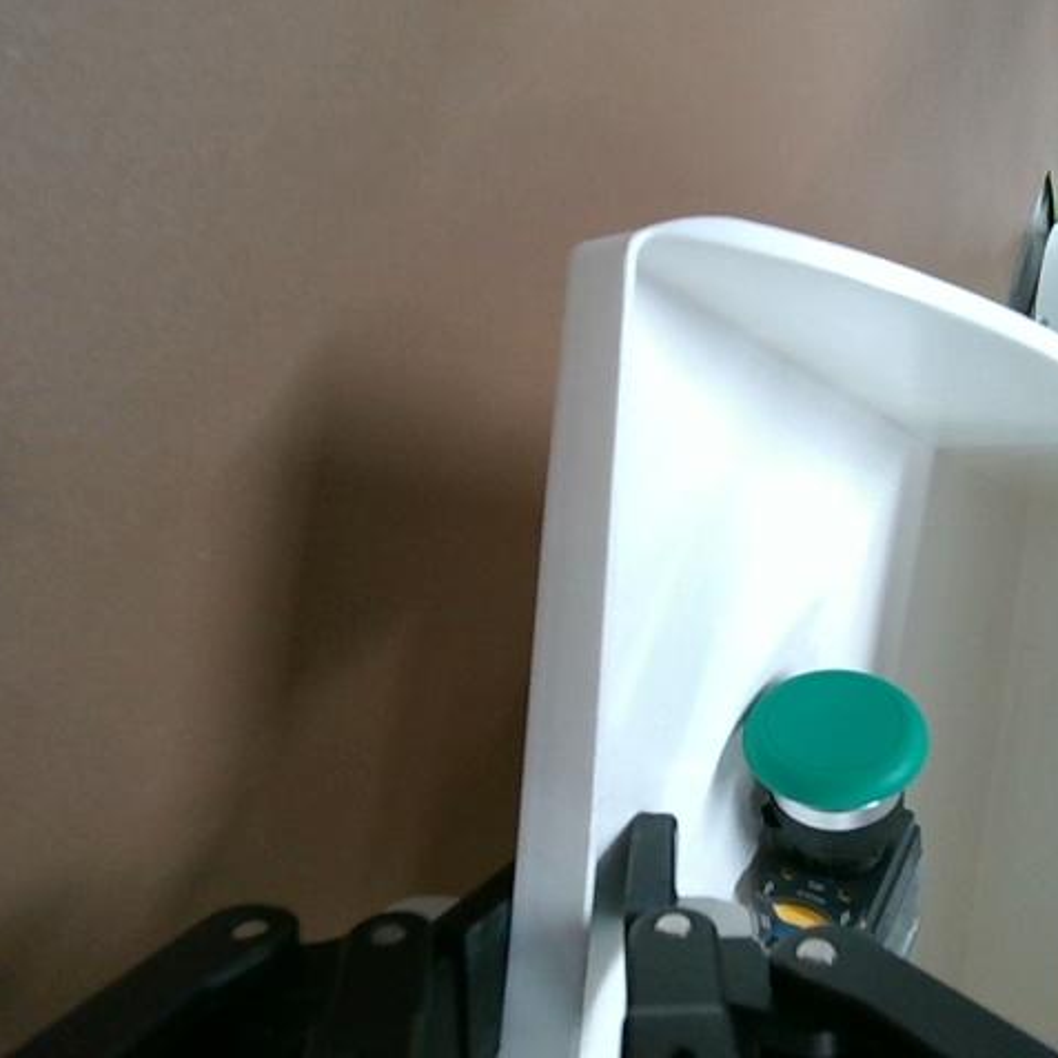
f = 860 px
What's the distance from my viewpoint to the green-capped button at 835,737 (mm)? 185 millimetres
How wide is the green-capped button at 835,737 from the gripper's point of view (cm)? 3.9 centimetres
